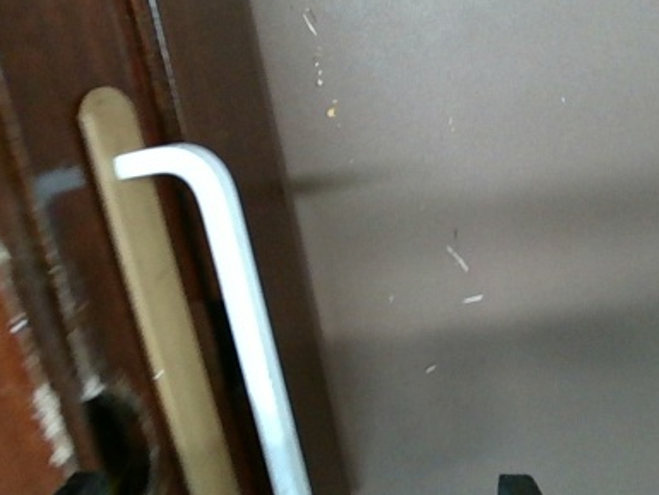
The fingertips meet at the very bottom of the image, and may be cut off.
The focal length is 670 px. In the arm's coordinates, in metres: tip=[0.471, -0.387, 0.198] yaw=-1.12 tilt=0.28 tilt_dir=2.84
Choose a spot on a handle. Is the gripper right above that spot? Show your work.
Handle: pixel (242, 351)
Going straight down, the gripper lands at: (398, 247)
Gap right in the picture ≈ -0.031 m
Gap up in the picture ≈ 0.015 m, after correcting for the viewing angle (in raw pixels, the point is below the landing spot)
Picture right, in the arm's axes = (cos(yaw), sin(yaw)) = (cos(-1.12), sin(-1.12)) = (0.436, -0.900)
Picture up, in the arm's axes = (-sin(yaw), cos(yaw)) = (0.900, 0.436)
Move = gap right * picture right + gap up * picture up = -0.031 * (0.436, -0.900) + 0.015 * (0.900, 0.436) = (0.000, 0.034) m
Goal = tip + move = (0.471, -0.387) + (0.000, 0.034) = (0.471, -0.353) m
Length of the move = sqrt(0.000^2 + 0.034^2) = 0.034 m
Lined up (within 0.02 m)? 0.034 >= 0.02, so no
